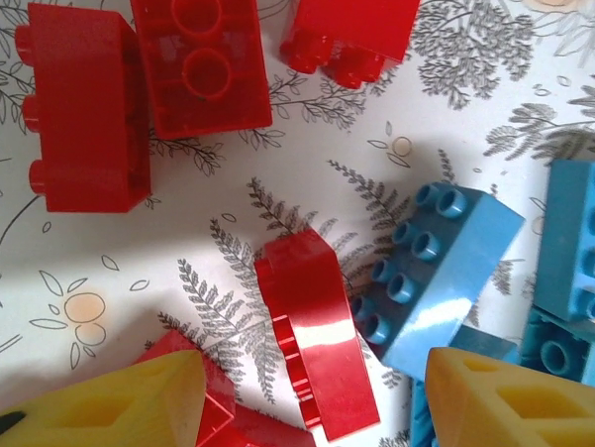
i need the depth for the surface at column 15, row 76 Answer: approx. 11.6 centimetres
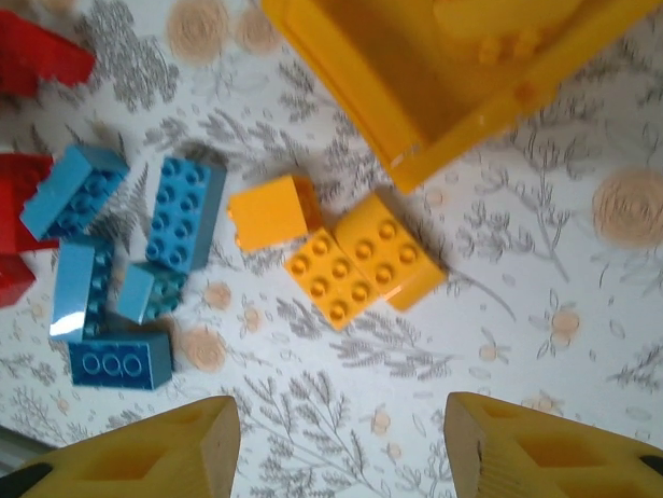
i need the depth for the surface at column 265, row 425 Answer: approx. 26.8 centimetres
